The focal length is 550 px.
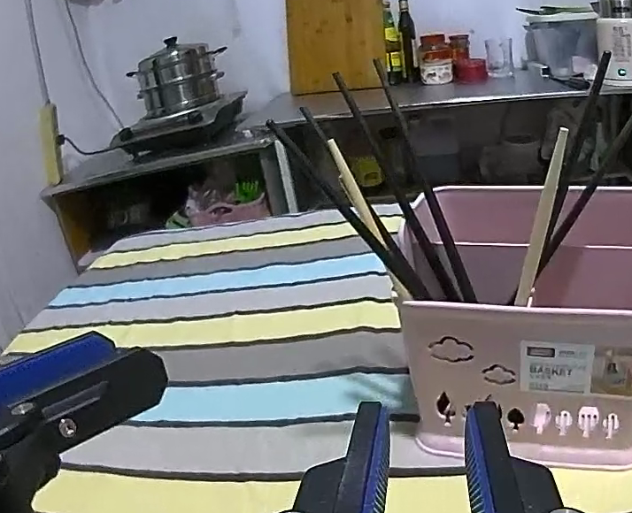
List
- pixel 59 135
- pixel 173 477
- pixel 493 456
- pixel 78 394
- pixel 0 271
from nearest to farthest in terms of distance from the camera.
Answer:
pixel 493 456, pixel 78 394, pixel 173 477, pixel 0 271, pixel 59 135

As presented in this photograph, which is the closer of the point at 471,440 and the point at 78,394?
the point at 471,440

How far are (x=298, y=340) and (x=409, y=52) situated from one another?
1363 mm

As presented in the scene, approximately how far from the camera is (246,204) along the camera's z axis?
1459 millimetres

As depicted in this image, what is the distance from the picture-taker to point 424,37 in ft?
5.247

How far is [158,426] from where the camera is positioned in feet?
1.330

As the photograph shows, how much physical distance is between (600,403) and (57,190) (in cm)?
156.6

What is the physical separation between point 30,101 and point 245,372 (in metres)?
1.395

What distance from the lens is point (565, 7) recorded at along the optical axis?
1.349 metres

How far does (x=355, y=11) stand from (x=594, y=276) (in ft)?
4.945

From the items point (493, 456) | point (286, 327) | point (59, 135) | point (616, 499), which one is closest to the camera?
point (493, 456)

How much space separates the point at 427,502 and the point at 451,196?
0.629 feet

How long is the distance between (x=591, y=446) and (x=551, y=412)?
0.119ft

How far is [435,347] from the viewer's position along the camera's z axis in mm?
288

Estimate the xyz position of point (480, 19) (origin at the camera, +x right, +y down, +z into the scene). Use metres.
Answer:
(0.490, -0.762, 1.556)

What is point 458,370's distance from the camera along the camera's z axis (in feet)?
0.949

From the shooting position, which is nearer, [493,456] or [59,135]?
[493,456]

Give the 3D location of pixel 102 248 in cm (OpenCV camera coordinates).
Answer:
(-68.9, -3.2, 165.6)

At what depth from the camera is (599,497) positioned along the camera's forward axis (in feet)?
0.824

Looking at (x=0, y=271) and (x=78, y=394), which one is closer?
(x=78, y=394)

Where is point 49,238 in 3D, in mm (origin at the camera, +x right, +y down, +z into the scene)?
(-822, -62, 1526)

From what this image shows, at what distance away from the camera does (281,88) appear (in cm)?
177.2

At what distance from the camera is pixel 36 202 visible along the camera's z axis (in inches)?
57.92
